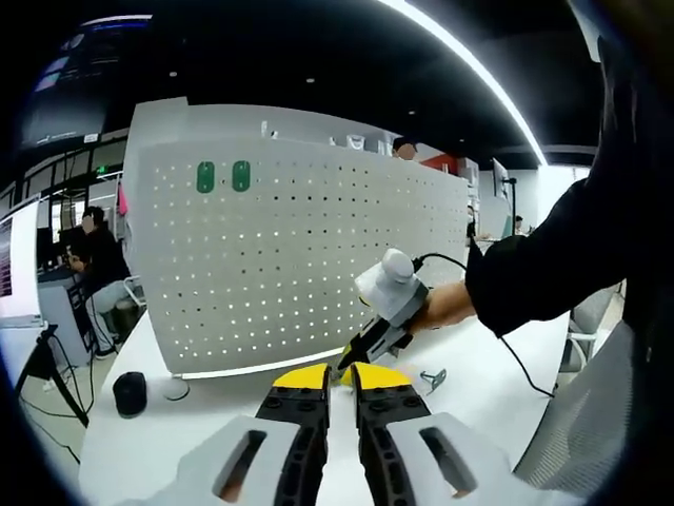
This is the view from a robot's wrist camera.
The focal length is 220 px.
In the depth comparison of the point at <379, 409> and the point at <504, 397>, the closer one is the point at <379, 409>.
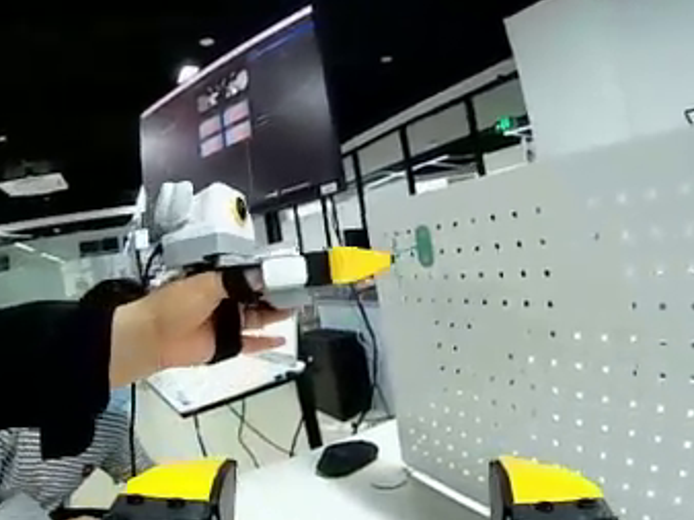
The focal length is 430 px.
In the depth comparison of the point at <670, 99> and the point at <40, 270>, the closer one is the point at <670, 99>.
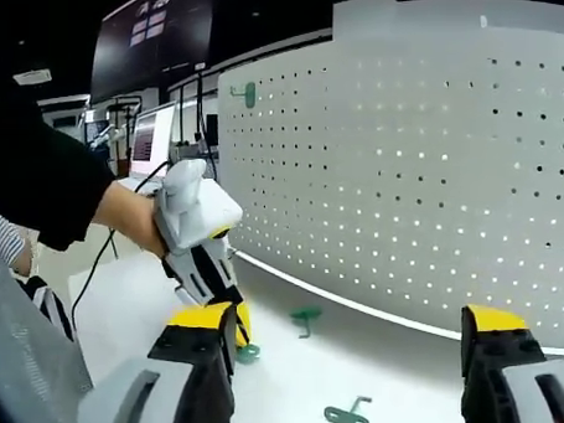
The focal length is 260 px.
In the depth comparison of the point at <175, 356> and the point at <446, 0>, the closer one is the point at <175, 356>.
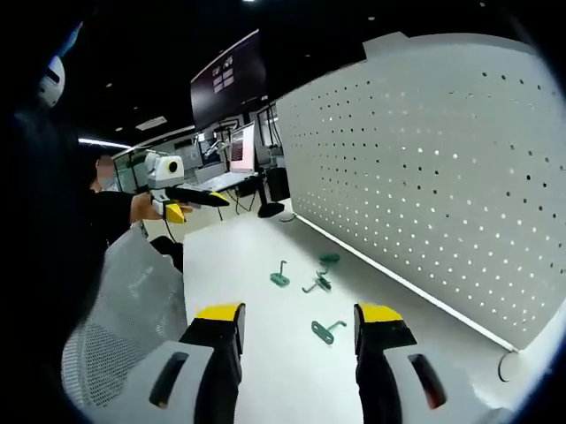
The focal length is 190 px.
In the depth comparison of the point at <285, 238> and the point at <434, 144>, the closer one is the point at <434, 144>.
